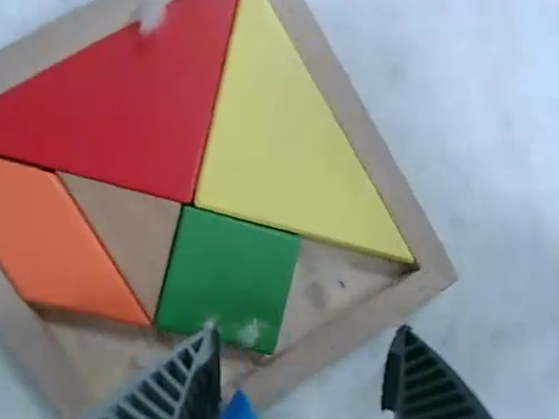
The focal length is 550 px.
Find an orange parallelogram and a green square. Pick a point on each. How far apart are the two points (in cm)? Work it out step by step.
Orange parallelogram: pixel (34, 232), depth: about 14.8 cm
Green square: pixel (229, 274), depth: about 15.7 cm
Gap across the image: about 5.3 cm
Depth gap = 15.7 - 14.8 = 0.9 cm
Distance = sqrt(gap across the image^2 + depth gap^2) = sqrt(5.3^2 + 0.9^2) = 5.4 cm
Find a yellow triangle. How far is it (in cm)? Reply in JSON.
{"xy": [283, 154], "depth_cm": 15.9}
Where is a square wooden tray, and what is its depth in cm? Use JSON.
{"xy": [3, 290], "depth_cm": 14.8}
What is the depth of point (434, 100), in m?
0.174
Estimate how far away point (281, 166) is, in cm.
15.9
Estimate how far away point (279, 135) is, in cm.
15.9
